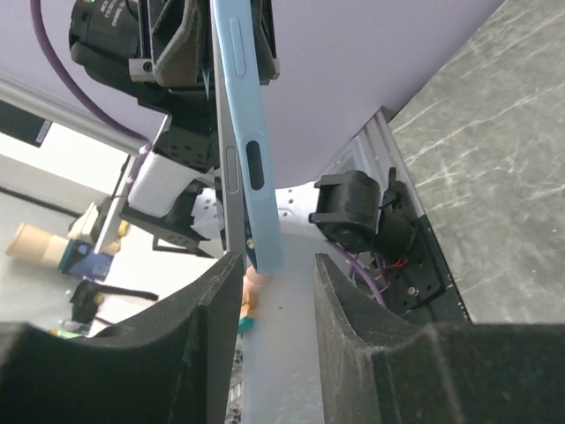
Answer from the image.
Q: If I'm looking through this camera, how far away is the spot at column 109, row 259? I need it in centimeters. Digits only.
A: 275.4
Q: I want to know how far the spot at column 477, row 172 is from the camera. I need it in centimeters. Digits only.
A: 47.2
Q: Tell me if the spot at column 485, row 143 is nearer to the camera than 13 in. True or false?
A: False
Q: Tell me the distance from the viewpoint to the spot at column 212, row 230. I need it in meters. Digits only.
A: 0.529
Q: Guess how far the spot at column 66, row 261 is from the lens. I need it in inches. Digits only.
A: 104.8
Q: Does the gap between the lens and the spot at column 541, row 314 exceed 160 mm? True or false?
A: True
